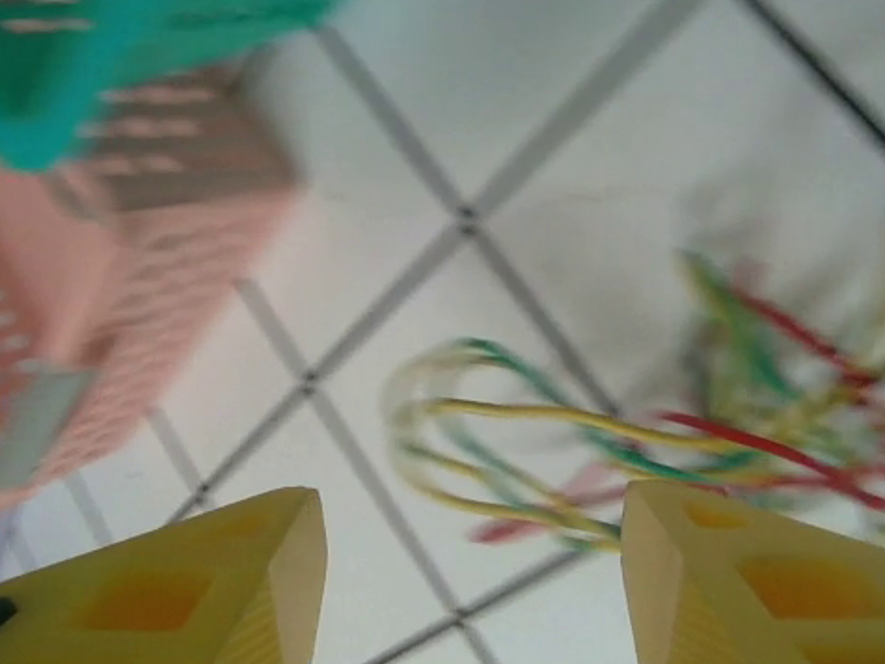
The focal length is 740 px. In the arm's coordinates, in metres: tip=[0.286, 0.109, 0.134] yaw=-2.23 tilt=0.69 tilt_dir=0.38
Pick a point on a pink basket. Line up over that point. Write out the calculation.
Pink basket: pixel (2, 278)
Where the gripper would land: (740, 328)
Error right in the image ~ -0.362 m
Error up in the image ~ -0.014 m (as if seen from straight overhead; perspective puts the point's pixel above the landing spot)
Image right, in the arm's axes = (cos(yaw), sin(yaw)) = (cos(-2.23), sin(-2.23)) = (-0.612, -0.790)
Image up, in the arm's axes = (-sin(yaw), cos(yaw)) = (0.790, -0.612)
Move = error right * image right + error up * image up = -0.362 * (-0.612, -0.790) + (-0.014) * (0.790, -0.612) = (0.210, 0.295) m
New position = tip + move = (0.286, 0.109) + (0.210, 0.295) = (0.496, 0.404) m
Length of the move = sqrt(0.210**2 + 0.295**2) = 0.362 m
Already lined up (within 0.02 m)? 0.362 >= 0.02, so no
